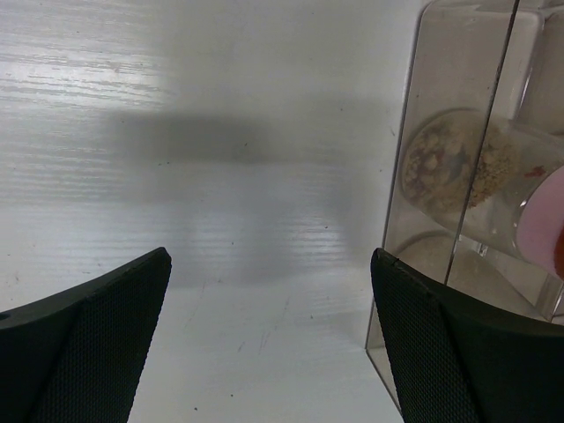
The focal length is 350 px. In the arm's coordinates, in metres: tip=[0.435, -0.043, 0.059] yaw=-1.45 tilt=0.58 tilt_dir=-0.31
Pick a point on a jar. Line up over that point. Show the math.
Jar: at (515, 202)
Going straight down, the gripper lands at: (250, 217)
Gap right in the image ≈ 0.092 m
Gap up in the image ≈ 0.026 m
Image right, in the arm's axes = (cos(yaw), sin(yaw)) = (cos(-1.45), sin(-1.45)) = (0.121, -0.993)
Image up, in the arm's axes = (-sin(yaw), cos(yaw)) = (0.993, 0.121)
Move = gap right · image right + gap up · image up = 0.092 · (0.121, -0.993) + 0.026 · (0.993, 0.121) = (0.037, -0.088) m
Goal = tip + move = (0.435, -0.043) + (0.037, -0.088) = (0.472, -0.131) m
Distance to move = √(0.037² + (-0.088)²) = 0.095 m
Lined up before moving (within 0.02 m)? 0.095 ≥ 0.02, so no
